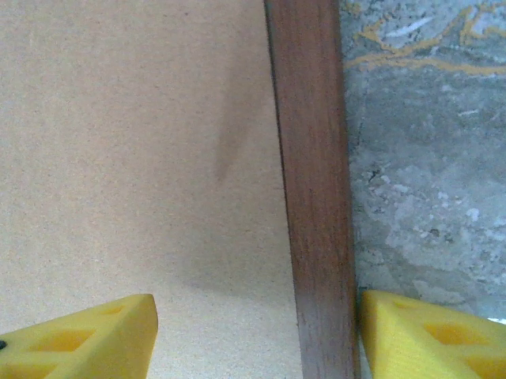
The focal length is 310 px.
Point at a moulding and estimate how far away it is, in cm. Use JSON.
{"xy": [312, 198], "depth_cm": 8.9}
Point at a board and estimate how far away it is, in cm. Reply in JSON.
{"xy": [134, 157], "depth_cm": 11.7}
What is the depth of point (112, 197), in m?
0.125
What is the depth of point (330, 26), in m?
0.079
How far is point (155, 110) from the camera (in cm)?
11.1
